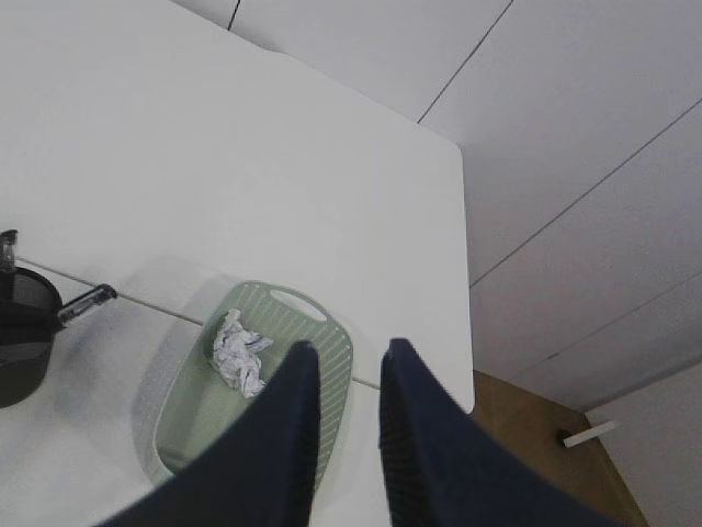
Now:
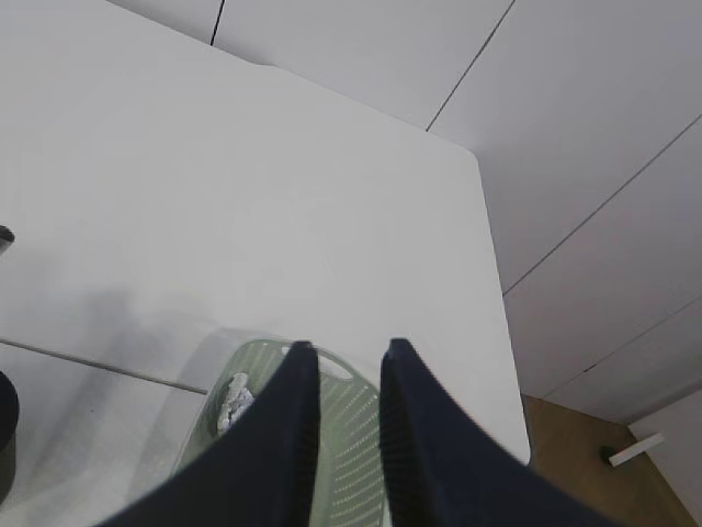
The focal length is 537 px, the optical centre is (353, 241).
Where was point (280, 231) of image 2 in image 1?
[276, 198]
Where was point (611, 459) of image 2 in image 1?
[565, 441]
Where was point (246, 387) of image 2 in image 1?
[238, 320]
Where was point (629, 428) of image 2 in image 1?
[585, 415]
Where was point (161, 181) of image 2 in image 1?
[176, 145]
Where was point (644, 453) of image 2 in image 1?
[596, 438]
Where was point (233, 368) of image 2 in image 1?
[228, 305]
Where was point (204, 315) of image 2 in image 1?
[206, 262]
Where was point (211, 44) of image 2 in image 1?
[228, 29]
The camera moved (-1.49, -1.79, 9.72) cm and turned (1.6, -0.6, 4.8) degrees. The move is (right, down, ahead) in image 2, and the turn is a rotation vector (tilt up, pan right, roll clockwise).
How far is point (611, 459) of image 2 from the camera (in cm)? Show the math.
In image 1: (565, 441)
Lens distortion: small
Without the rotation = (565, 441) rotated by (-1.6, 0.6, -4.8) degrees = (591, 440)
Shift in x = 591 - 611 = -20 px
Pixels from centre = 591 - 353 = 238 px
Depth = (focal length * move right - pixels from centre * move ahead) / shift = (537 * (-1.49) - 238 * 9.72) / (-20) = (-800.13 - 2313.36) / (-20) = -3113.49 / (-20) = 155.7 cm
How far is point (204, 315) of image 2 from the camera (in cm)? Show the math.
In image 1: (206, 262)
Lens distortion: small
Without the rotation = (206, 262) rotated by (-1.6, 0.6, -4.8) degrees = (215, 289)
Shift in y = 289 - 315 = -26 px
Pixels from centre = 289 - 241 = 48 px
Depth = (focal length * move down - pixels from centre * move ahead) / shift = (537 * (-1.79) - 48 * 9.72) / (-26) = (-961.23 - 466.56) / (-26) = -1427.79 / (-26) = 54.9 cm
